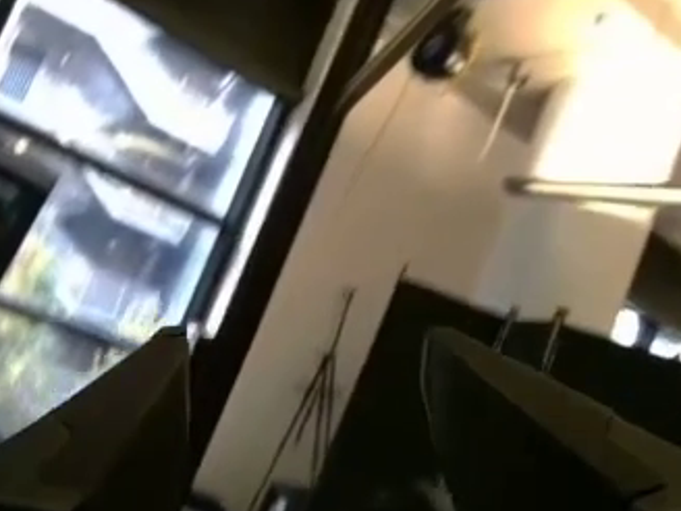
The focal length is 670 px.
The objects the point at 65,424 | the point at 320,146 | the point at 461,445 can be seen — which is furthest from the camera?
the point at 320,146

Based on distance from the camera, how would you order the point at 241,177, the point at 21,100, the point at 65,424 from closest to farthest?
the point at 65,424
the point at 21,100
the point at 241,177

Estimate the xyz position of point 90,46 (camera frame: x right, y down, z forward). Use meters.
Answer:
(-1.325, -1.108, 3.379)

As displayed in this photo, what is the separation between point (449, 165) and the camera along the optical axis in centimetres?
409.8

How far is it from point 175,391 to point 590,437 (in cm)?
4.9

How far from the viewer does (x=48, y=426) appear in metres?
0.067

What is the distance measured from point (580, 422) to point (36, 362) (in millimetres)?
3831

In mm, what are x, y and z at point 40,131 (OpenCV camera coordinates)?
(-1569, -647, 3312)

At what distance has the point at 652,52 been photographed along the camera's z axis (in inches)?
137.98

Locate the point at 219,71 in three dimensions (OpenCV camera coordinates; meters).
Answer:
(-0.713, -1.072, 3.829)

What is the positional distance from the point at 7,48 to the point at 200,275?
165.6 cm

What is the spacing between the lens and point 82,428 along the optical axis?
6.7 centimetres

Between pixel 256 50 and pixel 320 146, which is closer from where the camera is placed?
pixel 320 146

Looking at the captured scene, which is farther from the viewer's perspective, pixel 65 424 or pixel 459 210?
pixel 459 210

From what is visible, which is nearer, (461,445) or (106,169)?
(461,445)

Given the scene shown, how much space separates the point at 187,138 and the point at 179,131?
6.3 cm

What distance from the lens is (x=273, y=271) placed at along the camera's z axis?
810mm

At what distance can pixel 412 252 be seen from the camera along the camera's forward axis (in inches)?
157.85

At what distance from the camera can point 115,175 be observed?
11.738 feet

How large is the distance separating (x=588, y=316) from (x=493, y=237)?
867mm

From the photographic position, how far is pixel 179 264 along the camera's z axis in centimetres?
390.9

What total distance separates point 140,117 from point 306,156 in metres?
3.061

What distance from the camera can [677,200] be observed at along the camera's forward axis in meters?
3.212
